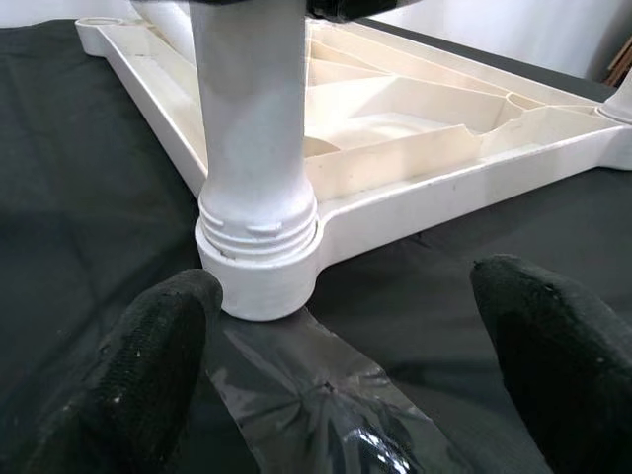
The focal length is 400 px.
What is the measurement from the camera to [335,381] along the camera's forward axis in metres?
0.156

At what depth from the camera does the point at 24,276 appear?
18.7 centimetres

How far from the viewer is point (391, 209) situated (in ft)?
0.663

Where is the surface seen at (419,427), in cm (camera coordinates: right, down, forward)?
(3.6, 6.8, 14.3)

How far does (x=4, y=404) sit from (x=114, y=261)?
7.6cm

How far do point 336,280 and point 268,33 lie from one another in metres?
0.123

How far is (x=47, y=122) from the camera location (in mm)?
323

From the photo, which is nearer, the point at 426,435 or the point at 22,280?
the point at 426,435

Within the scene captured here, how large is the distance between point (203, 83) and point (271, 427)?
4.60 inches

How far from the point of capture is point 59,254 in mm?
200

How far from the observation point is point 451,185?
0.217 metres

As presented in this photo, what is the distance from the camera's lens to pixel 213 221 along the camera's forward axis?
0.155m

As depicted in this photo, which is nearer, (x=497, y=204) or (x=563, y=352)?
(x=563, y=352)

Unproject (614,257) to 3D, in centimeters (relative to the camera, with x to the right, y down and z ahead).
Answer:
(17.6, 1.1, 23.9)

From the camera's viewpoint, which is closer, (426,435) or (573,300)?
(573,300)

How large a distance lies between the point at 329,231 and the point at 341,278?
1.27 inches

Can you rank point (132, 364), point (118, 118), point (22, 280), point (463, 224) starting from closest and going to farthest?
point (132, 364), point (22, 280), point (463, 224), point (118, 118)

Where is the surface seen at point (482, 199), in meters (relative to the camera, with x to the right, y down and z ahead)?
(0.101, -0.023, 0.248)

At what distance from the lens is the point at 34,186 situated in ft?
0.818

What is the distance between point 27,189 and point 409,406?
0.253 m

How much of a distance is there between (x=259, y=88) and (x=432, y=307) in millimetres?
128

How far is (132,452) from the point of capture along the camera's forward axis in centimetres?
6.0

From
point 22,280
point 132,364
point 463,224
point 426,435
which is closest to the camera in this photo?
point 132,364
